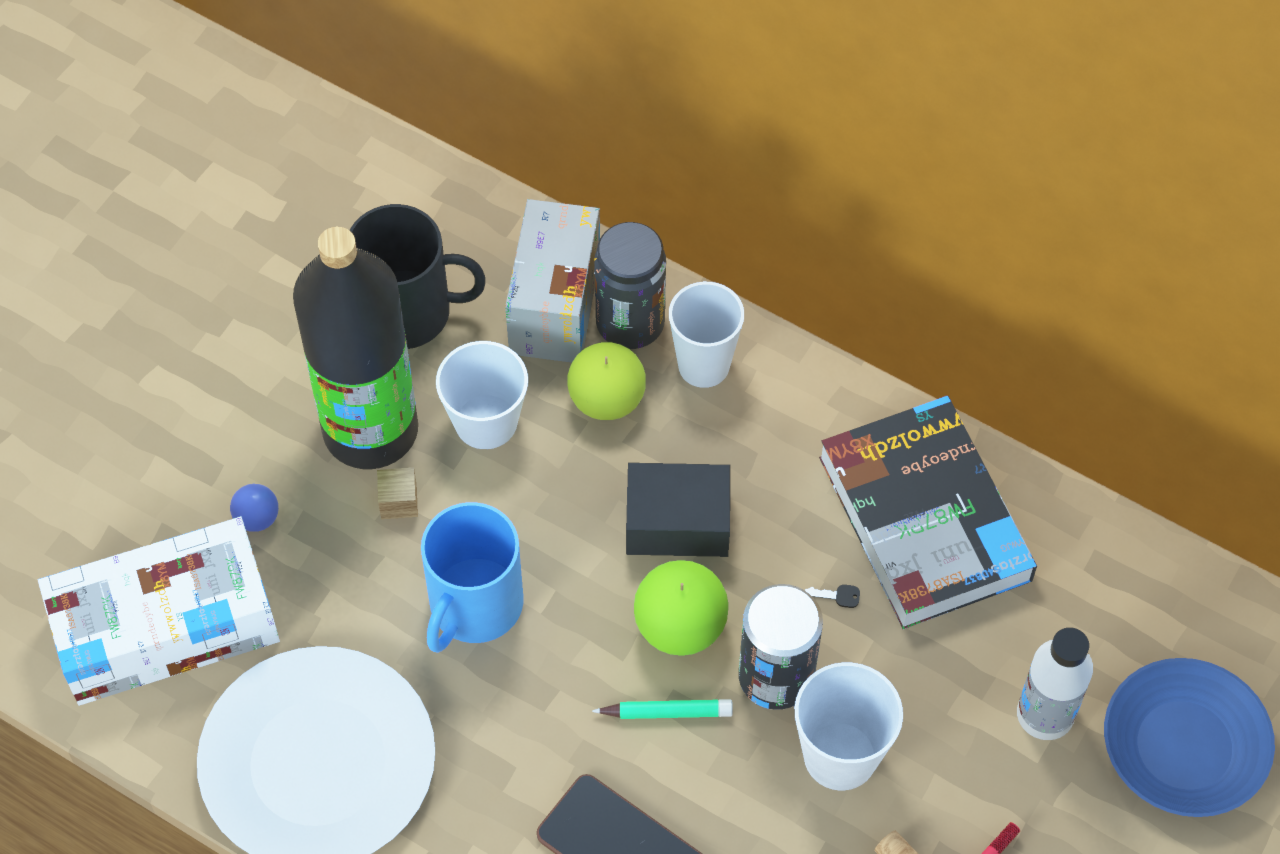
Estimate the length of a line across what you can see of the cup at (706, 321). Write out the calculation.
Real size ≈ 9.9 cm
Opposite edges: (706, 282), (706, 387)
Apparent size = 387 - 282 = 105 px
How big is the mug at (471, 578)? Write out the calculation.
Real size ≈ 12.5 cm
Opposite edges: (467, 503), (476, 642)
Apparent size = √((476 - 467)² + (642 - 503)²) = 139 px
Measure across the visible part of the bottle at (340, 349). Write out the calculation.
Real size ≈ 8.5 cm
Opposite edges: (305, 355), (405, 340)
Apparent size = √((405 - 305)² + (355 - 340)²) = 101 px
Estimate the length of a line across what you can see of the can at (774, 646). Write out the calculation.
Real size ≈ 6.4 cm
Opposite edges: (741, 643), (818, 650)
Apparent size = √((818 - 741)² + (650 - 643)²) = 77 px
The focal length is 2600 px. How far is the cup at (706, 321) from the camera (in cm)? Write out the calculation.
Depth = focal length · real size / apparent size = 2600 · 9.9 / 105 = 245.1 cm
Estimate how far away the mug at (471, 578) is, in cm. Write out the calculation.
Depth = focal length · real size / apparent size = 2600 · 12.5 / 139 = 233.8 cm
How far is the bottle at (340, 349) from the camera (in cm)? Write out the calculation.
Depth = focal length · real size / apparent size = 2600 · 8.5 / 101 = 218.8 cm
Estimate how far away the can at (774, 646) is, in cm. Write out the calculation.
Depth = focal length · real size / apparent size = 2600 · 6.4 / 77 = 216.1 cm
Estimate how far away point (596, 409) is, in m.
2.338
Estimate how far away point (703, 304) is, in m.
2.364
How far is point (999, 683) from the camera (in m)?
2.255
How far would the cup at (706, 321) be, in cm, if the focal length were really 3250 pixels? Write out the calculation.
Depth = focal length · real size / apparent size = 3250 · 9.9 / 105 = 306.4 cm
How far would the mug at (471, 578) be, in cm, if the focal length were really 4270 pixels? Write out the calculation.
Depth = focal length · real size / apparent size = 4270 · 12.5 / 139 = 384.0 cm
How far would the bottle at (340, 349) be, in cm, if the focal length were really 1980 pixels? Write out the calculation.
Depth = focal length · real size / apparent size = 1980 · 8.5 / 101 = 166.6 cm
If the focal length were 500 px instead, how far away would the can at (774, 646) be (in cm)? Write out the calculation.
Depth = focal length · real size / apparent size = 500 · 6.4 / 77 = 41.6 cm
